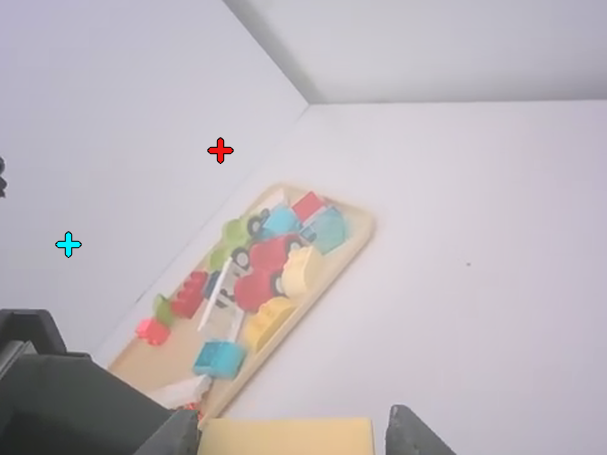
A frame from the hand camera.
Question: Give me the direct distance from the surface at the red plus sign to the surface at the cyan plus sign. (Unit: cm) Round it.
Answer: roughly 28 centimetres

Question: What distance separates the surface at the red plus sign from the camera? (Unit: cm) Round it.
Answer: roughly 82 centimetres

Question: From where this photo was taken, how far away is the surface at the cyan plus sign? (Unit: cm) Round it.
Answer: roughly 73 centimetres

